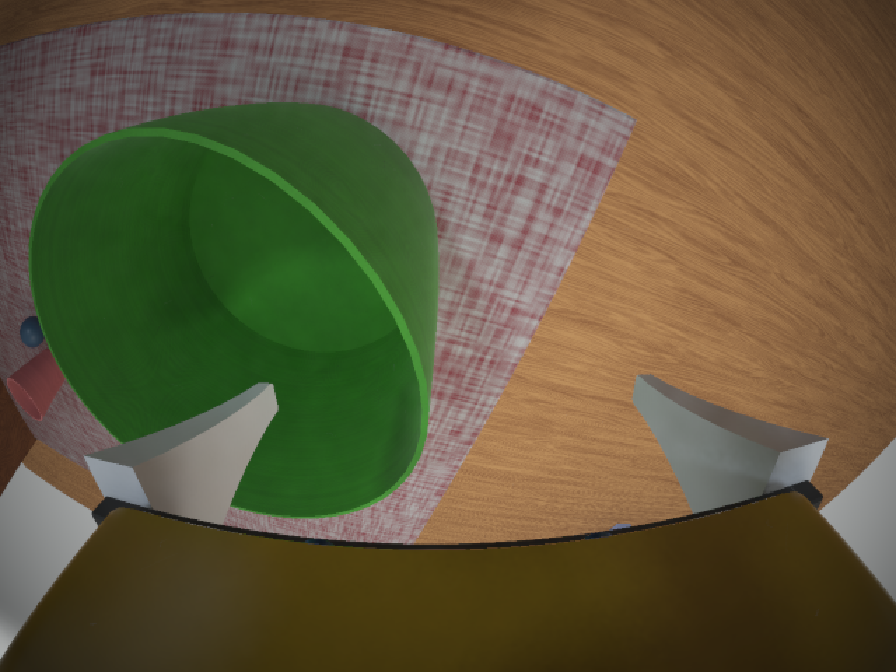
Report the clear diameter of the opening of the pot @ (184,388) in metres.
0.201 m
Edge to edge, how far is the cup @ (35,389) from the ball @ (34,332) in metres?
0.023 m
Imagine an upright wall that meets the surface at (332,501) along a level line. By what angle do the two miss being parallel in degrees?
0°
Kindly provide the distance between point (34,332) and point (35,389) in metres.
0.073 m
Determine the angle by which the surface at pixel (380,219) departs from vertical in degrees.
1°
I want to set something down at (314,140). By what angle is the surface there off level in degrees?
89°
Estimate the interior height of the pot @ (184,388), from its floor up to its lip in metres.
0.146 m
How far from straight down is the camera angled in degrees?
36°
